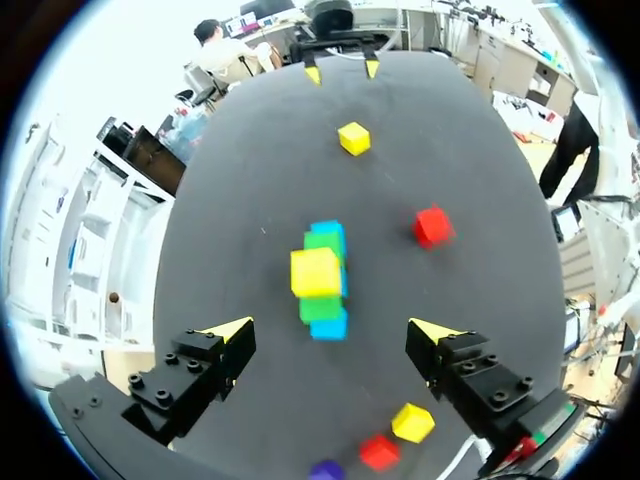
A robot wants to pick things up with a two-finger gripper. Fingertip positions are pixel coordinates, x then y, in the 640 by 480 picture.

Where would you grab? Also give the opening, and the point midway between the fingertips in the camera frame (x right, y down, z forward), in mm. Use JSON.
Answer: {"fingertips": [[340, 150], [372, 139]], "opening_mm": 52, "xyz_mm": [39, -146, 282]}

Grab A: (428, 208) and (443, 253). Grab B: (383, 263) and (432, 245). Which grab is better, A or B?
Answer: A

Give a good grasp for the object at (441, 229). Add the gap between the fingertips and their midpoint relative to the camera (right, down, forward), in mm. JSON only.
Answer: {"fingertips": [[413, 215], [446, 245]], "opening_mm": 52, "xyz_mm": [114, -16, 222]}

